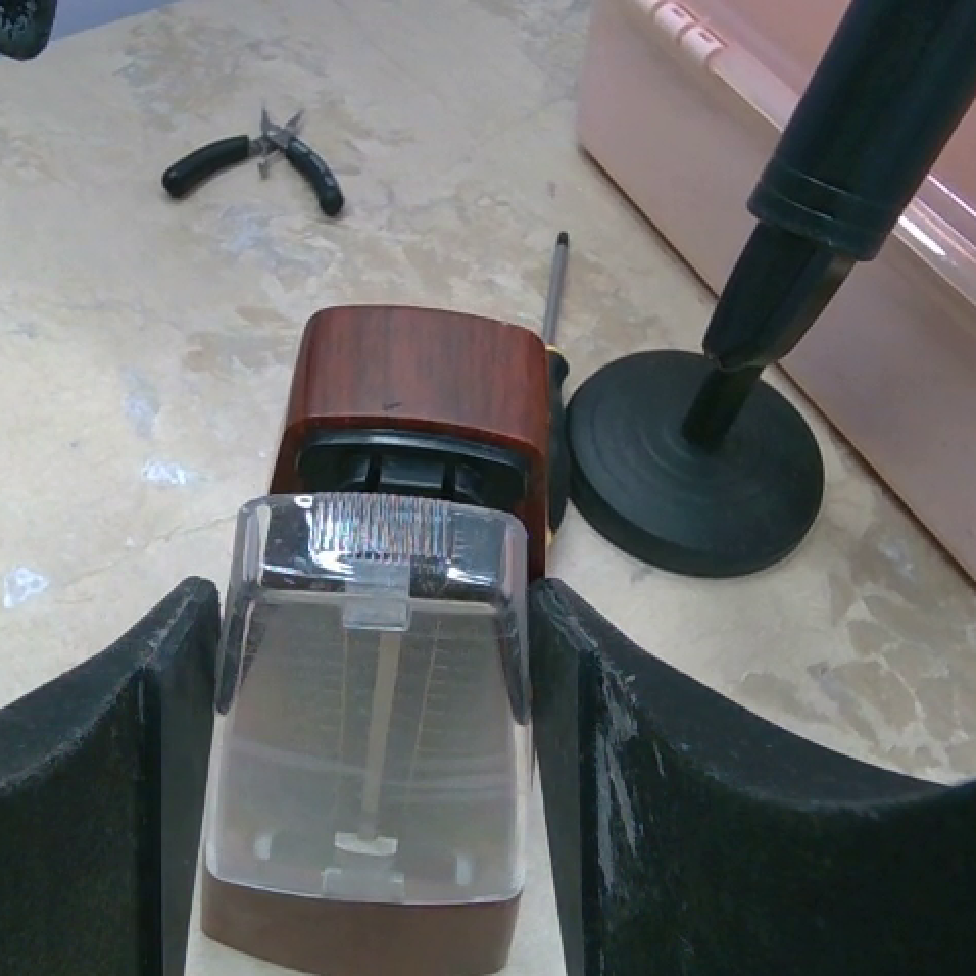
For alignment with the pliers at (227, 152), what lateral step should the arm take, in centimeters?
Close to 8.2 cm left.
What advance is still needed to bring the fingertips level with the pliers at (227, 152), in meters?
About 0.356 m, forward only.
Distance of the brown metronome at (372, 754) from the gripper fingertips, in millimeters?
Something like 35 mm.
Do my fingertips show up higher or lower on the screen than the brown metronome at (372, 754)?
The fingertips are higher in the photo.
